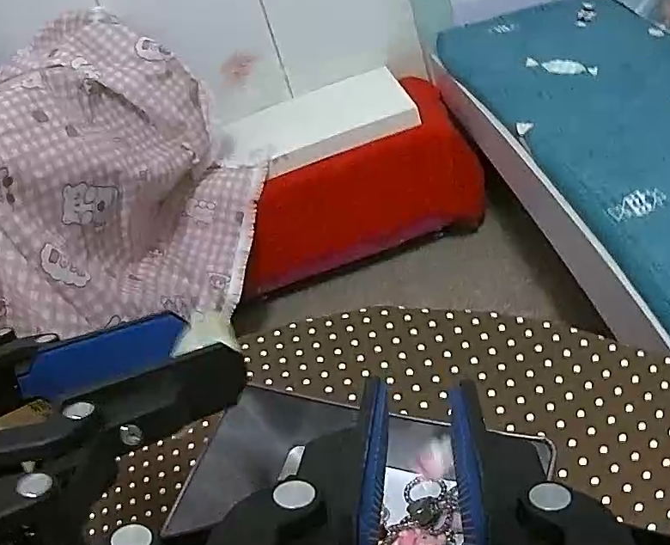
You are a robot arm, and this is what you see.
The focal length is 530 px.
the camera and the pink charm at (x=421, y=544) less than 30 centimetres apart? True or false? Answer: True.
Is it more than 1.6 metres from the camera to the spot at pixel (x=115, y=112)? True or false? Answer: False.
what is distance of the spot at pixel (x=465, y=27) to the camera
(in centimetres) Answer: ~127.1 centimetres.
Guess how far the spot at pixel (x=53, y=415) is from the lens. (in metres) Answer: ~0.104 metres.
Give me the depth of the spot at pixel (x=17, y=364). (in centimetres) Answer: ~14.3 centimetres.
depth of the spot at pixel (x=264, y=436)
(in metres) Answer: ~0.225 metres.
